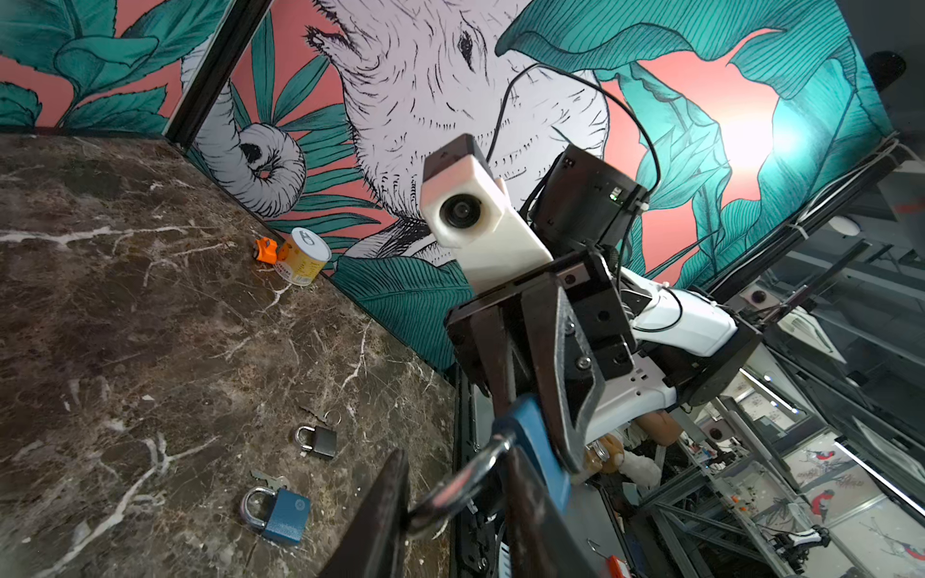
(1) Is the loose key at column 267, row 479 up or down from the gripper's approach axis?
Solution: Down
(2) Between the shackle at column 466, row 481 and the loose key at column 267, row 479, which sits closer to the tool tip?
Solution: The shackle
